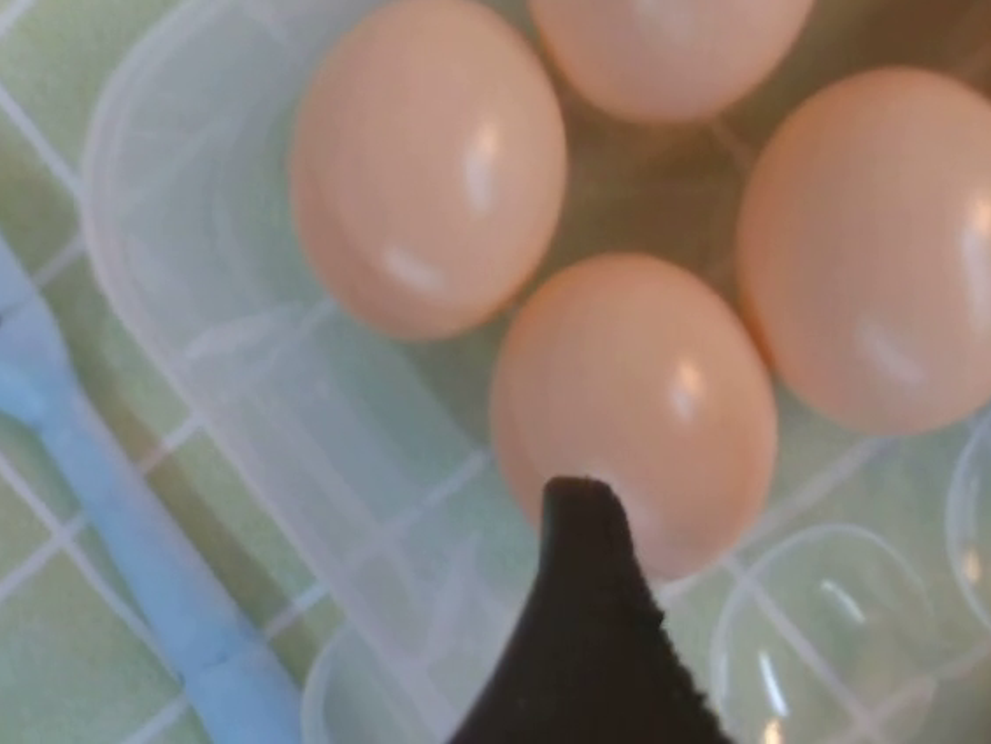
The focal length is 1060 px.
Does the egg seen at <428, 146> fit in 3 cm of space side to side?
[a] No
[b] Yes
[a] No
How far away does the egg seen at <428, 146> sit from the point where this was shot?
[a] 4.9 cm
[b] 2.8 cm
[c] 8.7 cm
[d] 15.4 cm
[d] 15.4 cm
